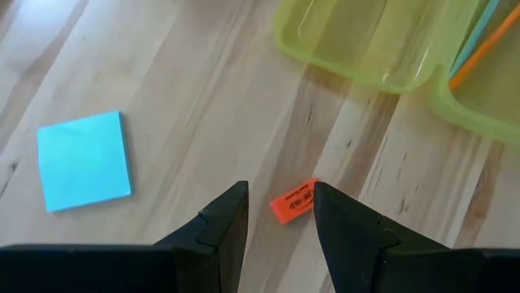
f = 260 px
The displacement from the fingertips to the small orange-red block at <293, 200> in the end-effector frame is 1.6 centimeters to the right, 6.2 centimeters down and 9.8 centimeters forward.
